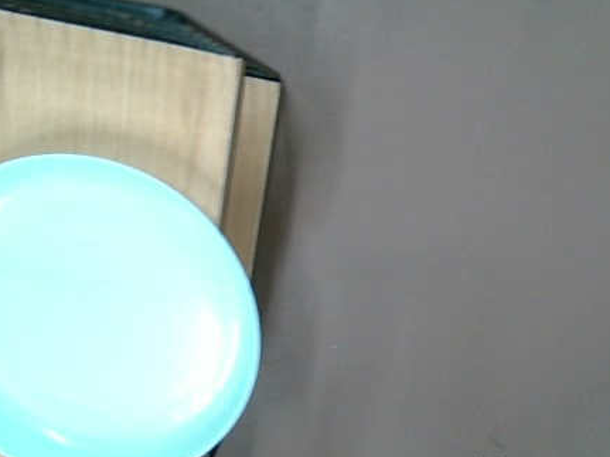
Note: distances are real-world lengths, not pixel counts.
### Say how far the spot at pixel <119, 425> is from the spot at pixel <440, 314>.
0.27 m

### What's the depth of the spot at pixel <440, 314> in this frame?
0.46 m

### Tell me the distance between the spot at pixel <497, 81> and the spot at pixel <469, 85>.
0.02 m

